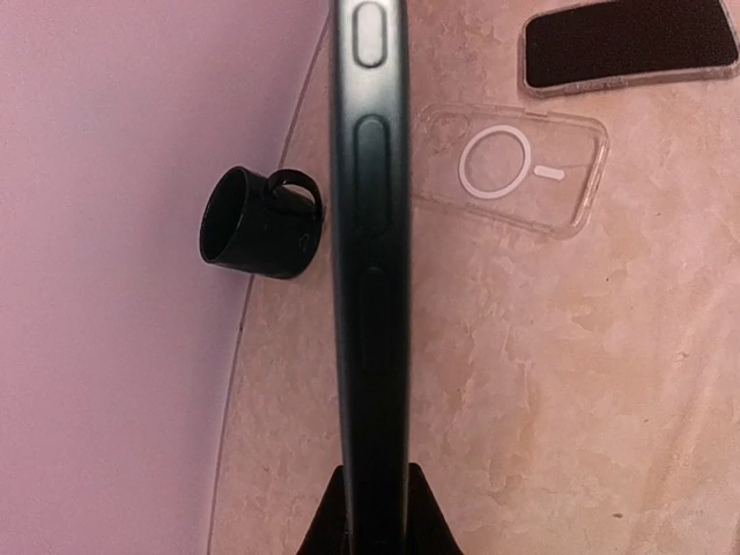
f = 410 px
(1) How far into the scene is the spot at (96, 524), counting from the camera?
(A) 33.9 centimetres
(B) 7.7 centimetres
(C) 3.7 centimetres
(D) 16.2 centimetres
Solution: (A) 33.9 centimetres
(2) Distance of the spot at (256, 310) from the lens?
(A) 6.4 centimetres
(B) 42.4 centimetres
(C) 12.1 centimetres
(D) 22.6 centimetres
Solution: (B) 42.4 centimetres
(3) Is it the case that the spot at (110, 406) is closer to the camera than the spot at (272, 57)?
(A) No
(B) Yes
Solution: (B) Yes
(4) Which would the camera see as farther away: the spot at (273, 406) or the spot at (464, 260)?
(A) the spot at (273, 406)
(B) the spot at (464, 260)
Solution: (A) the spot at (273, 406)
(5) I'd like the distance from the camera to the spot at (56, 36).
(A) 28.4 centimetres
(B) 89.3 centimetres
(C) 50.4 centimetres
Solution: (A) 28.4 centimetres
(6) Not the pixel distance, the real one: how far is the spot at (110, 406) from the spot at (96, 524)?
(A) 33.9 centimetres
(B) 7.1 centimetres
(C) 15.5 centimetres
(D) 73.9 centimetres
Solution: (C) 15.5 centimetres
